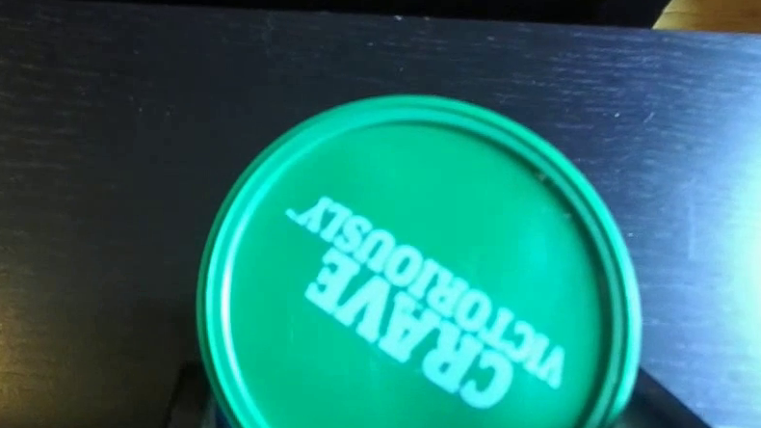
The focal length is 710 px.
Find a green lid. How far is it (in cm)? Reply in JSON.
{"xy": [419, 298], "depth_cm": 14.4}
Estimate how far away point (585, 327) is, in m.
0.143
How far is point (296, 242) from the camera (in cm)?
14.6
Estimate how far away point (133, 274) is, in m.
0.266
